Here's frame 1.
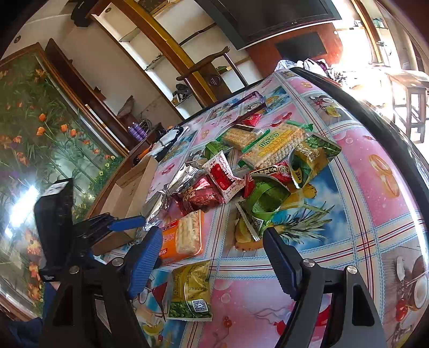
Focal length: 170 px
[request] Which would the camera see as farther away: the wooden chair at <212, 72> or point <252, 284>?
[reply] the wooden chair at <212, 72>
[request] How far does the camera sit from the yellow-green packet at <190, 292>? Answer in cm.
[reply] 12.7 centimetres
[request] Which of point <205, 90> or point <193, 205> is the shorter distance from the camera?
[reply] point <193, 205>
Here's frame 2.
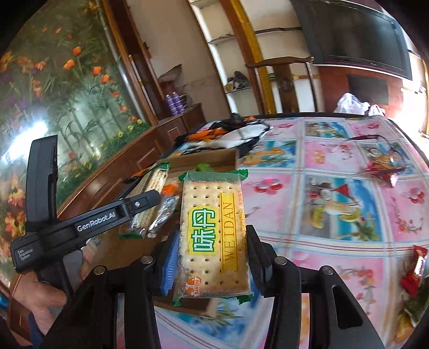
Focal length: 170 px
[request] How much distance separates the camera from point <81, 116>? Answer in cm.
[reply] 80.6 centimetres
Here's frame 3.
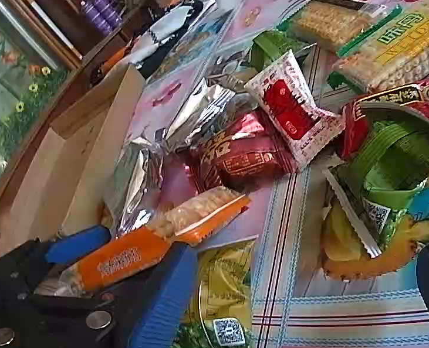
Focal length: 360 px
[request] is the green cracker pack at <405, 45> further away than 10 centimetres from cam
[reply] yes
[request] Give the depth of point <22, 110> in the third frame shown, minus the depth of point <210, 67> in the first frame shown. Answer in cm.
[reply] 40.0 centimetres
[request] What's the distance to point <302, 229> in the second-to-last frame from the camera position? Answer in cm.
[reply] 18.2 centimetres
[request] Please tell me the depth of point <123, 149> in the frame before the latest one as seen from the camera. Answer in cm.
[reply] 109.5 centimetres
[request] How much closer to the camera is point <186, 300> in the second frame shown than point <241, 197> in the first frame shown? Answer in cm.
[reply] 5.4 centimetres
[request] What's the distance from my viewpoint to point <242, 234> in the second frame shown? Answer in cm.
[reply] 10.9 centimetres
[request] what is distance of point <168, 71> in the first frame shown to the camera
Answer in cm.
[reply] 135.3 centimetres
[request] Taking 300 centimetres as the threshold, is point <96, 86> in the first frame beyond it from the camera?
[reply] no
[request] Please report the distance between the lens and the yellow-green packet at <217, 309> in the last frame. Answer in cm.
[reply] 15.8 centimetres
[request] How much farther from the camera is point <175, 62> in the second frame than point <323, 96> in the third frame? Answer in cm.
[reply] 117.4 centimetres
